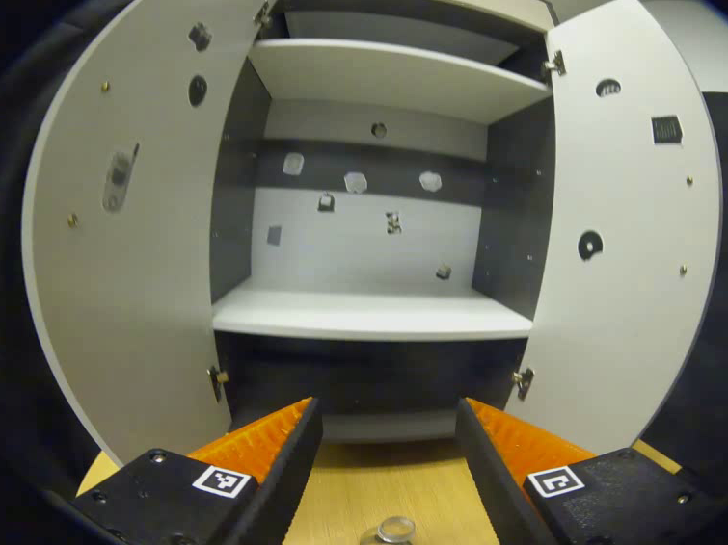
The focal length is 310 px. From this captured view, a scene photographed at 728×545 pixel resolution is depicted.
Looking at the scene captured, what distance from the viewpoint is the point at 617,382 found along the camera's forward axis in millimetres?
218

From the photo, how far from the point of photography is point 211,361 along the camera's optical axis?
1.094 feet

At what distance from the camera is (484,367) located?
1.669 ft

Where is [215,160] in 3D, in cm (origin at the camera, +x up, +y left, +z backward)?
(14.5, 17.3, -30.5)

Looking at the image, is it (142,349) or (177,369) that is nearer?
(142,349)

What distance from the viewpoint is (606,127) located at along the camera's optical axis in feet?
0.81

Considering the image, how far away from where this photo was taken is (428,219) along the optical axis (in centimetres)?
62.2

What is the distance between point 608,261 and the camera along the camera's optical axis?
26.0 cm

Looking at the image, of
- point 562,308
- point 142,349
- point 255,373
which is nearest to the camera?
point 142,349

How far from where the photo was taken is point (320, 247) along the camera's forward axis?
2.026 feet

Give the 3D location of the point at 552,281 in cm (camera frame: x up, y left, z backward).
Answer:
(-1.4, -25.0, -35.5)

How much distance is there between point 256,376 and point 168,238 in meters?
0.36

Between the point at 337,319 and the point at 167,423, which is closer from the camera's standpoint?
the point at 167,423

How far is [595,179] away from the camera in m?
0.28

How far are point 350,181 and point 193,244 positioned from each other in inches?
14.98

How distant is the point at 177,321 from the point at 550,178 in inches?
20.27

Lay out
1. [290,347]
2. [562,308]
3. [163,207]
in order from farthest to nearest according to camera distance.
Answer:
[290,347], [562,308], [163,207]

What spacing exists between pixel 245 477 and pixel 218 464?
20 mm

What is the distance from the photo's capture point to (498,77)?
13.65 inches

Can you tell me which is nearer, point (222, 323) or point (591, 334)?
point (591, 334)

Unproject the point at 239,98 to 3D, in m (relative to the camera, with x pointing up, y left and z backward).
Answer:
(0.272, 0.178, -0.340)

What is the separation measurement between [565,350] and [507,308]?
18.1cm

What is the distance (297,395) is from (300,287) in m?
0.22
